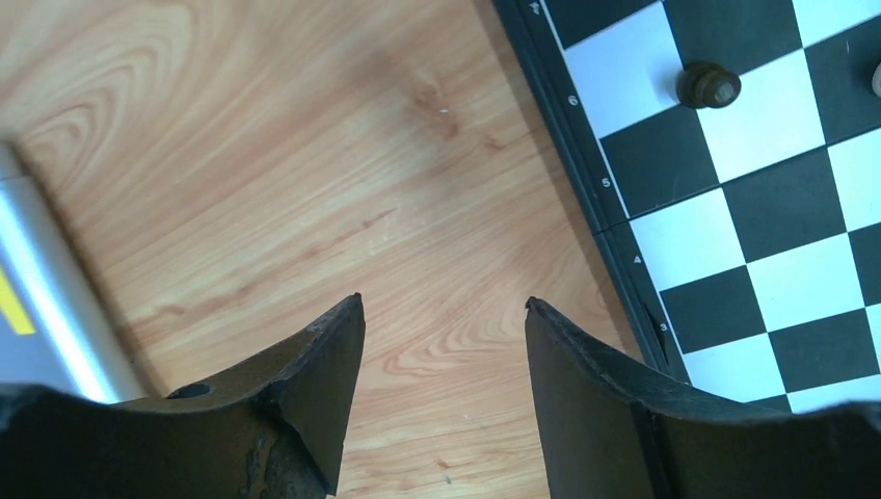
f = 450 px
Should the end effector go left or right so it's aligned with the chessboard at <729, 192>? Right.
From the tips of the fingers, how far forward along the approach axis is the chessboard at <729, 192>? Roughly 0.047 m.
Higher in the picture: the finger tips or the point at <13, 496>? The finger tips.
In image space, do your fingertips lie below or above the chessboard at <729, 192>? Below.
